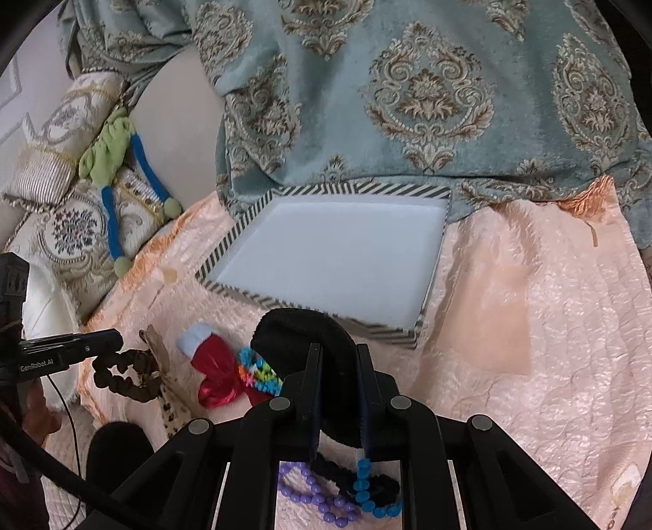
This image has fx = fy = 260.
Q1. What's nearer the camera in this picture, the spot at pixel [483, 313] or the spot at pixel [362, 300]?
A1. I'd say the spot at pixel [483, 313].

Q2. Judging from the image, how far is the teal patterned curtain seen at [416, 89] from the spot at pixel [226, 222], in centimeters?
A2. Around 45.8 cm.

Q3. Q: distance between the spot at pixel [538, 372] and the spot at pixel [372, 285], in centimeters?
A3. Looks like 20.2 cm.

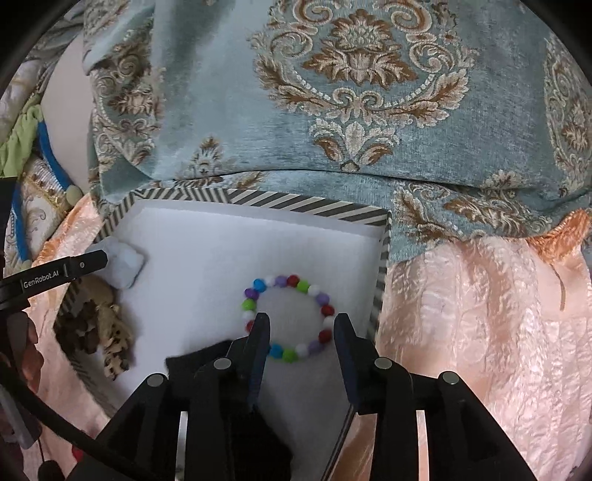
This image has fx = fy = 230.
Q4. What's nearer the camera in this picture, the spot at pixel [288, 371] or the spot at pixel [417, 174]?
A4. I'd say the spot at pixel [288, 371].

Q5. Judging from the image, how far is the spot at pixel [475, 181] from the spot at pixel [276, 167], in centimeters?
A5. Around 20.8 cm.

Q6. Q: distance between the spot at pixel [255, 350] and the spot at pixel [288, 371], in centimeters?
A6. Looks like 6.9 cm.

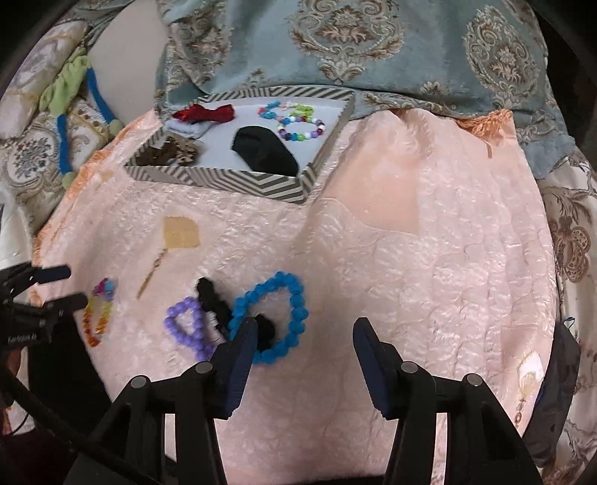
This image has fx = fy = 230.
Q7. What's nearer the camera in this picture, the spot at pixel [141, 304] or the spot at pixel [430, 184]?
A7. I'd say the spot at pixel [141, 304].

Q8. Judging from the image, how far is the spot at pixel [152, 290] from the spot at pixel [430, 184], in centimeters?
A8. Around 31.1 cm.

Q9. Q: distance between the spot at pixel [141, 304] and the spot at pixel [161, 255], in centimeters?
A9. Looks like 5.6 cm.

